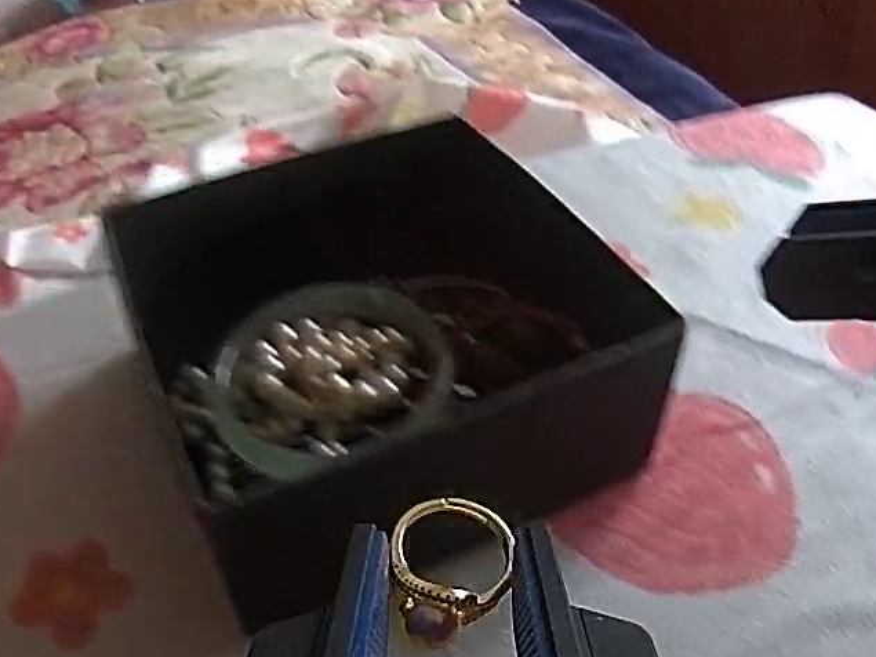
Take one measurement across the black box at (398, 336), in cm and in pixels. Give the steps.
Real size ≈ 14.2 cm
Endpoints: (162, 430), (613, 252)
Size in pixels = √((613 - 162)² + (430 - 252)²) = 485 px
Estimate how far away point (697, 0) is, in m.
1.635
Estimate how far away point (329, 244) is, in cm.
28.6
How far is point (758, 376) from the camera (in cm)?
27.7
